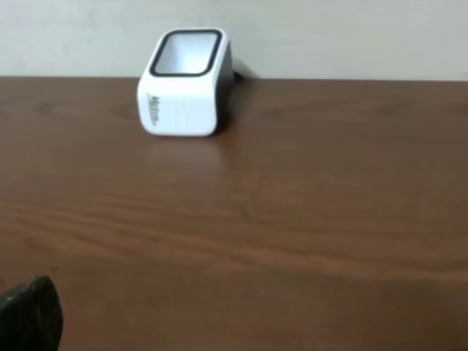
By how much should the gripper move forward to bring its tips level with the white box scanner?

383 millimeters

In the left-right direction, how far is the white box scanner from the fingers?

left by 99 millimeters

